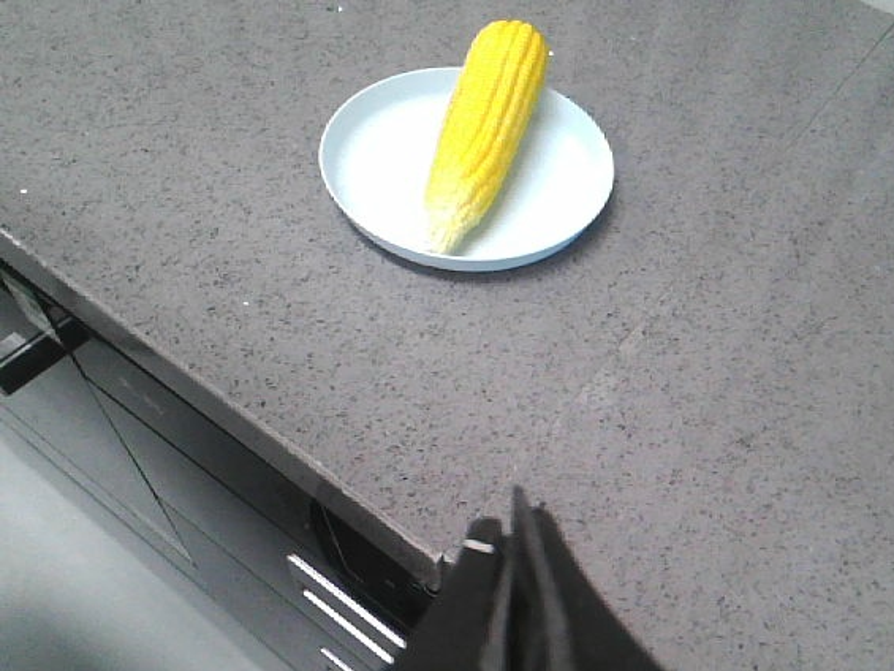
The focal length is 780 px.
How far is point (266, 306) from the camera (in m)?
0.430
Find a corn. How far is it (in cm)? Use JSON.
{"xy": [497, 90], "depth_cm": 47.4}
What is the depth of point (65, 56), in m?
0.544
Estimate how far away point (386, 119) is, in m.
0.523
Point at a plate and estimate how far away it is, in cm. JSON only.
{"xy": [377, 143], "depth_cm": 51.1}
